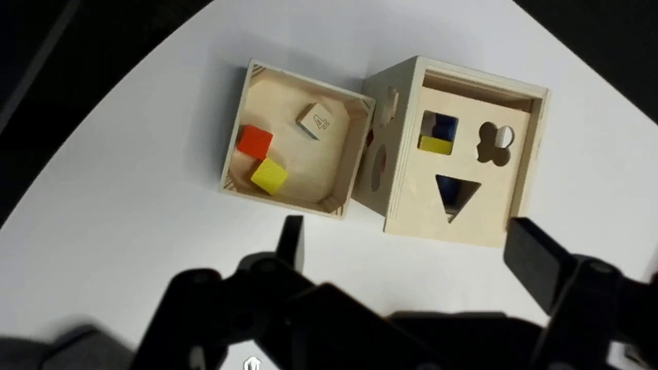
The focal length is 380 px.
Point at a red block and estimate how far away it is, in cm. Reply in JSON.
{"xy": [255, 142], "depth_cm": 40.0}
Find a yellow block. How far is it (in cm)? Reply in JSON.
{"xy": [269, 176], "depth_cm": 41.0}
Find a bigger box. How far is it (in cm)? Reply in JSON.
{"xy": [465, 165], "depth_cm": 35.3}
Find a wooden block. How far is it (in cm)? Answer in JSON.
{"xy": [316, 121], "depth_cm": 41.2}
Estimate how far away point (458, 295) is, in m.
0.53
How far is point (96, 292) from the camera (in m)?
0.41
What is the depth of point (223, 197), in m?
0.43
